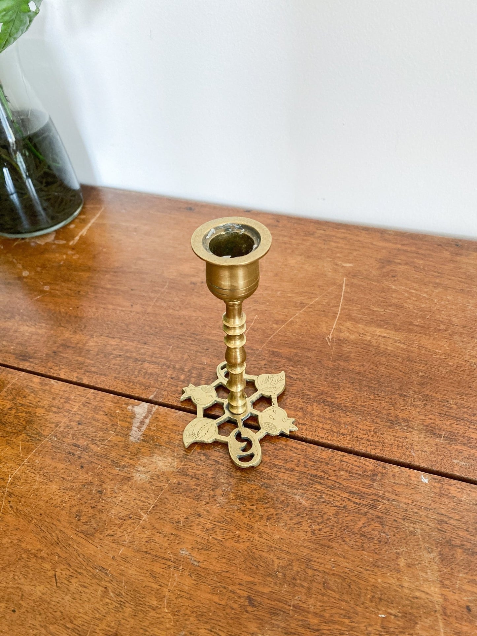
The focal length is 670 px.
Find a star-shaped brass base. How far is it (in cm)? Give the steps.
Pixel: (240, 433)
Endpoints: (186, 426), (292, 419)
Size in the image = √((292 − 186)² + (426 − 419)²) = 106 px
Physical size ≈ 7.1 cm
Distance = focal length × physical size / size in the image = 670 × 7.1 / 106 = 44.9 cm
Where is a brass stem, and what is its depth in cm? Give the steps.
Pixel: (234, 355)
Endpoints: (233, 300), (237, 415)
Size in the image = √((237 − 233)² + (415 − 300)²) = 115 px
Physical size ≈ 7.2 cm
Distance = focal length × physical size / size in the image = 670 × 7.2 / 115 = 41.9 cm
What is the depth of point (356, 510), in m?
0.40
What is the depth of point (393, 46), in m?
0.51
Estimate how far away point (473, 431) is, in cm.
43.5
